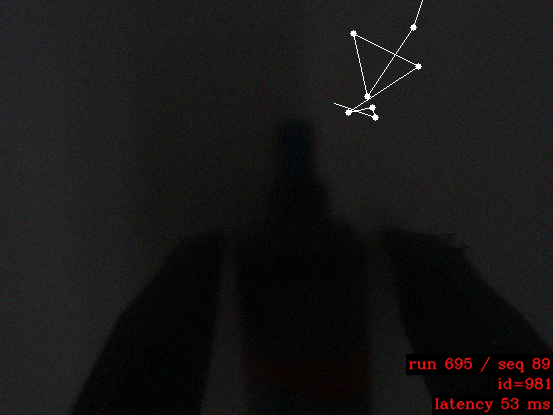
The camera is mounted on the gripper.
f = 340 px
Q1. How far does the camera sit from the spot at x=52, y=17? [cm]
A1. 9.7 cm.

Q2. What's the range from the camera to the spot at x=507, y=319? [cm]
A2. 6.0 cm.

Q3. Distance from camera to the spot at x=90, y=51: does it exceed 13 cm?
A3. No.

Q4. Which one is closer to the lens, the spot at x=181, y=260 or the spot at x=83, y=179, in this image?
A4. The spot at x=181, y=260.

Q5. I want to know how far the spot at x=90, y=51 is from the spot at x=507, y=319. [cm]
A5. 12.2 cm.

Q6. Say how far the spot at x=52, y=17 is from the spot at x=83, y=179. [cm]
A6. 4.7 cm.

